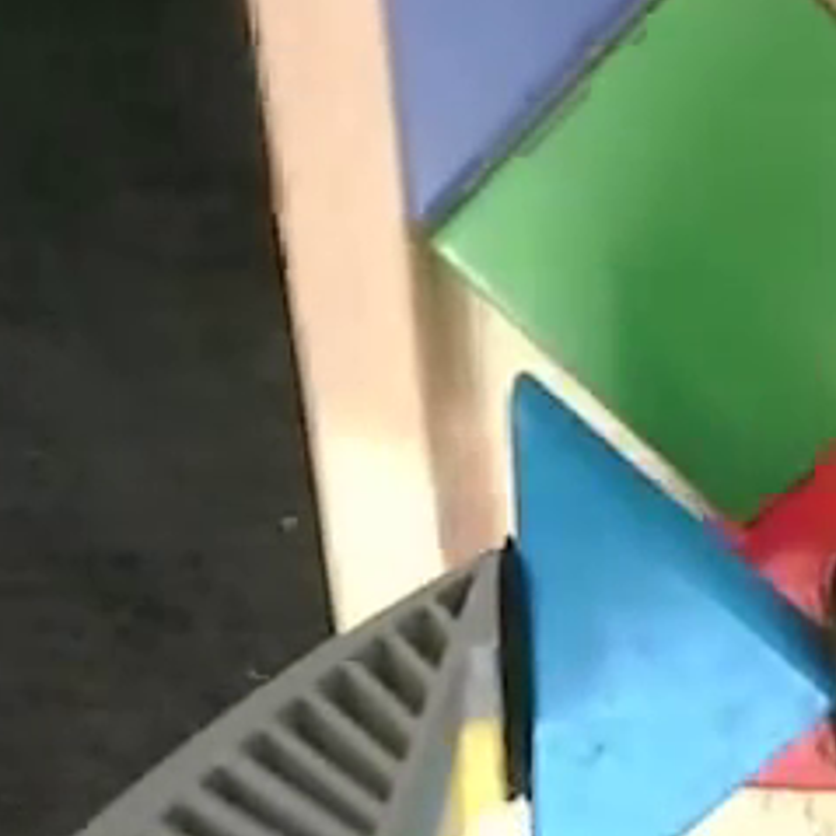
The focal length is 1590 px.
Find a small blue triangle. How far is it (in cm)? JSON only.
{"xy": [610, 729], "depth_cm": 12.1}
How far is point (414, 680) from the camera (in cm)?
11.0
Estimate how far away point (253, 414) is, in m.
0.14
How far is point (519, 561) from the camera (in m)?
0.12
